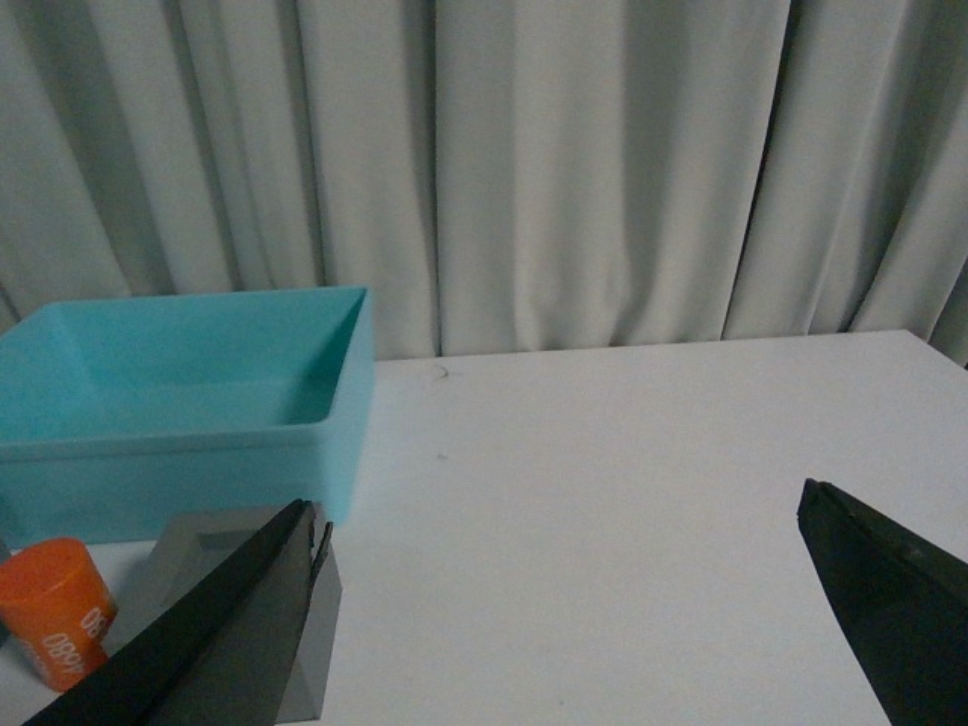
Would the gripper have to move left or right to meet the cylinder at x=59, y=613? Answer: left
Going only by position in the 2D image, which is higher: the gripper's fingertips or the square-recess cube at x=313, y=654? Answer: The gripper's fingertips
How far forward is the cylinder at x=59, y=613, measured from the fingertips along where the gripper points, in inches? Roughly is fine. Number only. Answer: 5
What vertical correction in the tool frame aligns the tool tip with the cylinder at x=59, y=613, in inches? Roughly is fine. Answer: 8 down
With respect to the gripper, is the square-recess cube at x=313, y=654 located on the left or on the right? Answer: left
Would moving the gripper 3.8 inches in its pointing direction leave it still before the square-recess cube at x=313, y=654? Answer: Yep
